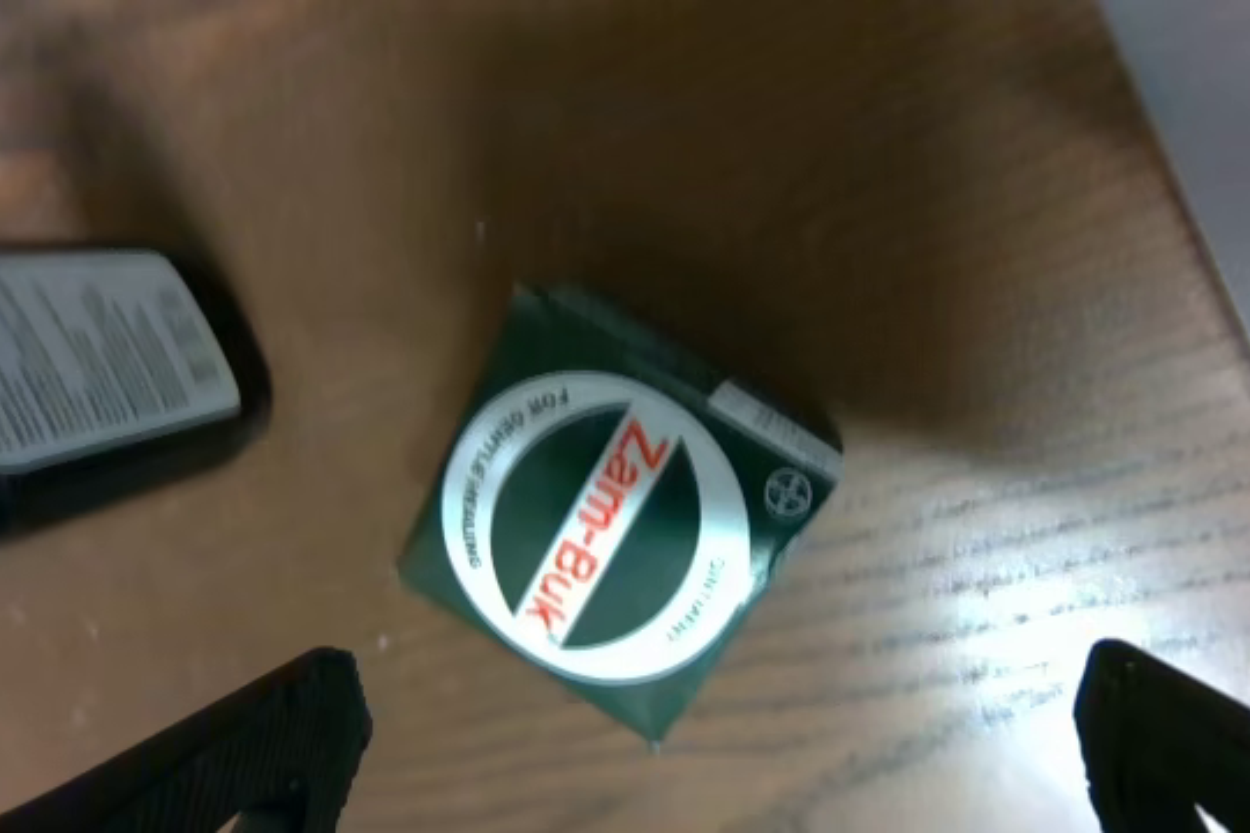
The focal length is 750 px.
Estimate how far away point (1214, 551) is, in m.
0.134
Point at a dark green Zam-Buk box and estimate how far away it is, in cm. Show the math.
Pixel: (633, 489)
Endpoints: (461, 427), (756, 596)
Span in the image = sqrt((756 - 461)**2 + (596 - 427)**2) = 340 px
True span ~ 5.8 cm
Depth = focal length * true span / span in the image = 750 * 5.8 / 340 = 12.8 cm
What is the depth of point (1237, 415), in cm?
12.9
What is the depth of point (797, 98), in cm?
13.3
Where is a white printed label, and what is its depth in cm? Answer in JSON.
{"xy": [91, 366], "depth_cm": 13.0}
